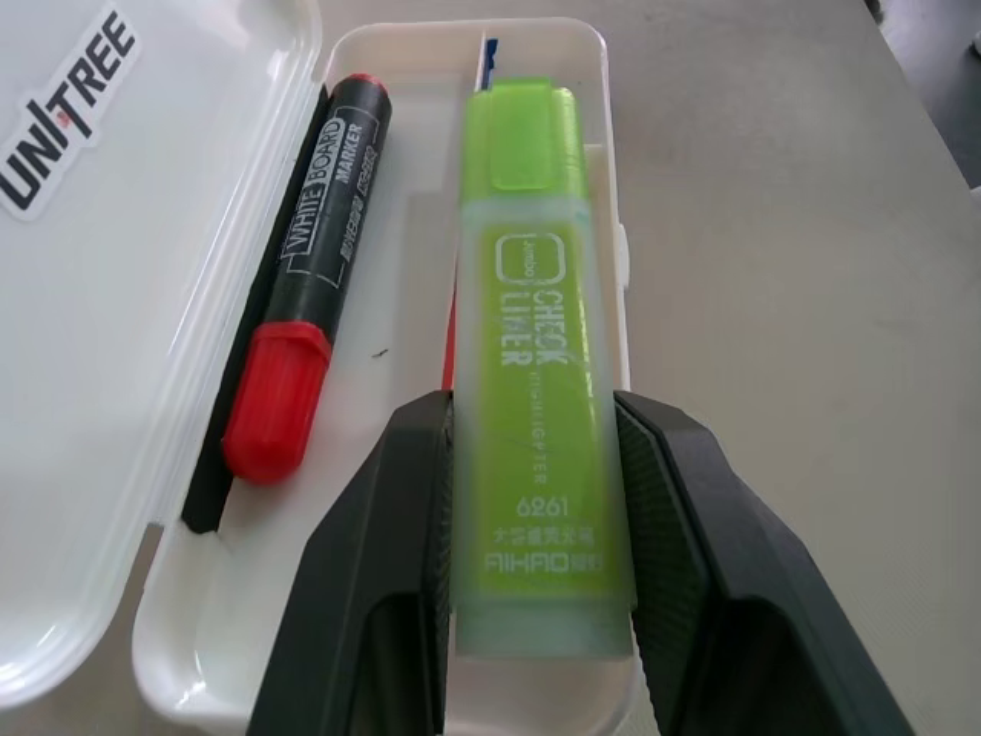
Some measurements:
### Exceeds 47 millimeters in width: the light green highlighter? True or false?
false

